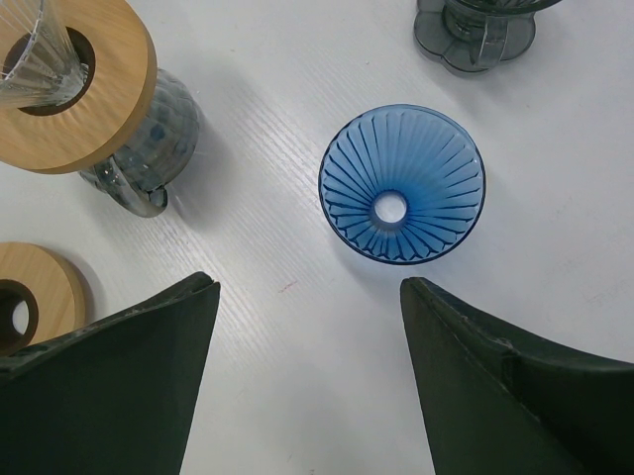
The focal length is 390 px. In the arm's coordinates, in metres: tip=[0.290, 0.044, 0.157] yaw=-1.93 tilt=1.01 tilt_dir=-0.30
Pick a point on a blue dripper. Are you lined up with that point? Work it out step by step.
Blue dripper: at (403, 184)
Spot straight below the gripper: (330, 285)
Offset right in the image: about 0.054 m
Offset up in the image: about 0.073 m
Image right, in the arm's axes = (cos(yaw), sin(yaw)) = (cos(-1.93), sin(-1.93)) = (-0.352, -0.936)
Image up, in the arm's axes = (-sin(yaw), cos(yaw)) = (0.936, -0.352)
Move = offset right * image right + offset up * image up = 0.054 * (-0.352, -0.936) + 0.073 * (0.936, -0.352) = (0.049, -0.076) m
New position = tip + move = (0.290, 0.044) + (0.049, -0.076) = (0.339, -0.032) m
Length of the move = sqrt(0.049^2 + (-0.076)^2) = 0.090 m
Lined up (within 0.02 m)? 0.090 >= 0.02, so no
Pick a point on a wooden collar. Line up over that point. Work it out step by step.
Wooden collar: at (100, 89)
Spot straight below the gripper: (330, 285)
Offset right in the image: about -0.124 m
Offset up in the image: about 0.109 m
Image right, in the arm's axes = (cos(yaw), sin(yaw)) = (cos(-1.93), sin(-1.93)) = (-0.352, -0.936)
Image up, in the arm's axes = (-sin(yaw), cos(yaw)) = (0.936, -0.352)
Move = offset right * image right + offset up * image up = -0.124 * (-0.352, -0.936) + 0.109 * (0.936, -0.352) = (0.146, 0.078) m
New position = tip + move = (0.290, 0.044) + (0.146, 0.078) = (0.436, 0.122) m
Length of the move = sqrt(0.146^2 + 0.078^2) = 0.166 m
Lined up to begin with (within 0.02 m)? 0.166 >= 0.02, so no
